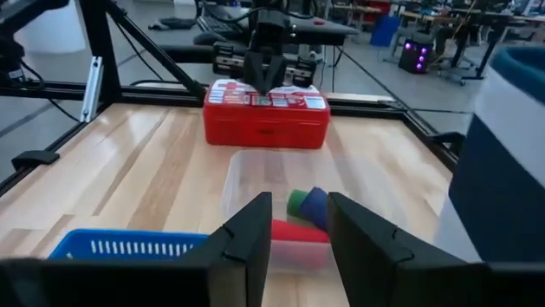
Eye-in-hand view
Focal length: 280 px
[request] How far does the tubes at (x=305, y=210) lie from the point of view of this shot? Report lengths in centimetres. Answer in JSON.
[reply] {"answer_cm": 34.3}
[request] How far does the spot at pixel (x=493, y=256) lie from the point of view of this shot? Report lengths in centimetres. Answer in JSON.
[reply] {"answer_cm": 15.9}
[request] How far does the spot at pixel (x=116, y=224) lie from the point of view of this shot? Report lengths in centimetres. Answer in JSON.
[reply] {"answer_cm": 35.6}
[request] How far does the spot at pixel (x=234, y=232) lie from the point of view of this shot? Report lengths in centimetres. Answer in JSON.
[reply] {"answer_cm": 6.9}
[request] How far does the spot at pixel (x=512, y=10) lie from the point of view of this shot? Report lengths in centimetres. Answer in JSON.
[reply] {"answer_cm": 352.1}
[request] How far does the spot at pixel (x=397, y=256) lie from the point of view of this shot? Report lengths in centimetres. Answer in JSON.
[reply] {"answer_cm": 5.9}
